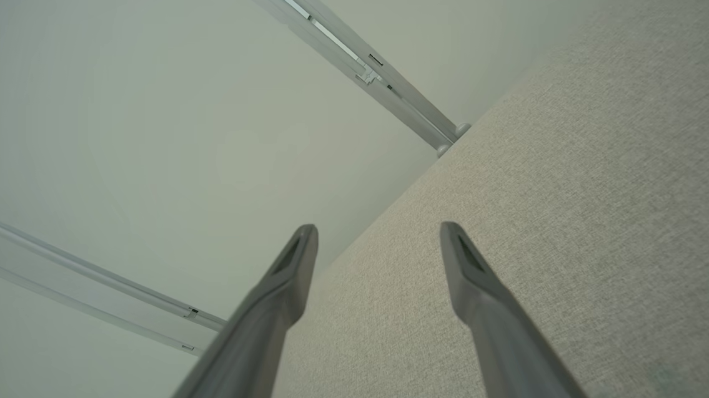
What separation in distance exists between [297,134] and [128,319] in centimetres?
81.8

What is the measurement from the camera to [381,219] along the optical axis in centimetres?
50.8

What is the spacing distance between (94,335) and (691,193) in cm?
124.9

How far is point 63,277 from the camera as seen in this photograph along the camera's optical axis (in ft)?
3.13

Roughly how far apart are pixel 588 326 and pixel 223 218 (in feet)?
2.93

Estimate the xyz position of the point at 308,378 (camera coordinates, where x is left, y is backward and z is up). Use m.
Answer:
(0.057, -0.379, -0.226)

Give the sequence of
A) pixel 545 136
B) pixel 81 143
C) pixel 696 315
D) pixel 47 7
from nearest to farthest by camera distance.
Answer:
1. pixel 696 315
2. pixel 545 136
3. pixel 47 7
4. pixel 81 143

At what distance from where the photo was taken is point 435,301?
266 millimetres

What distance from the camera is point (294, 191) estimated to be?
841 millimetres

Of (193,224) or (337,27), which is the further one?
(193,224)

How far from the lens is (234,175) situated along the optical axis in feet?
2.71

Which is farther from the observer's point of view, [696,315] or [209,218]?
[209,218]

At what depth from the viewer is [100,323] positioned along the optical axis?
913 mm

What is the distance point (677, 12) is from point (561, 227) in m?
0.21

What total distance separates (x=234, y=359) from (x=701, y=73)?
0.30m

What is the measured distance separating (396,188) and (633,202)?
25.53 inches

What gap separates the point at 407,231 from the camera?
381 millimetres

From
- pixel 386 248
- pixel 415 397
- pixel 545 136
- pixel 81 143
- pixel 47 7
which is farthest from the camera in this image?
pixel 81 143

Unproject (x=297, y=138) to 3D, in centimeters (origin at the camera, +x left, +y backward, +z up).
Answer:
(13.9, -76.3, 14.8)

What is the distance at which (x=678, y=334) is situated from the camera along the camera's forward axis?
0.13 meters

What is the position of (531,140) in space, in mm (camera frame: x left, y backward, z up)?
(-169, -286, 56)

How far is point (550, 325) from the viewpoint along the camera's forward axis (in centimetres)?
17.8

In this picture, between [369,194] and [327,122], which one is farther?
[369,194]
